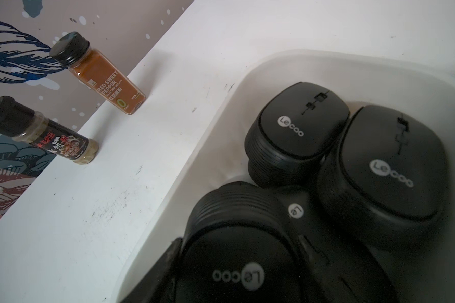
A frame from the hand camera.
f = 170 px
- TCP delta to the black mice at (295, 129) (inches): right by 1.5, up by 1.8, forward by 2.0
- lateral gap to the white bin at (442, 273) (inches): right by 3.8
